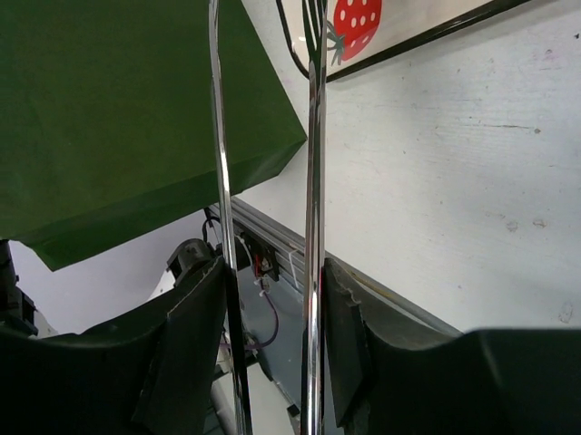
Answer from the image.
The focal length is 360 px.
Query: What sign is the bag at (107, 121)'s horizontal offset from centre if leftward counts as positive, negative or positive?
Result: Positive.
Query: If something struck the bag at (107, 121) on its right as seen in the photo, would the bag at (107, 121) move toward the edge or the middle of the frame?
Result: The edge.
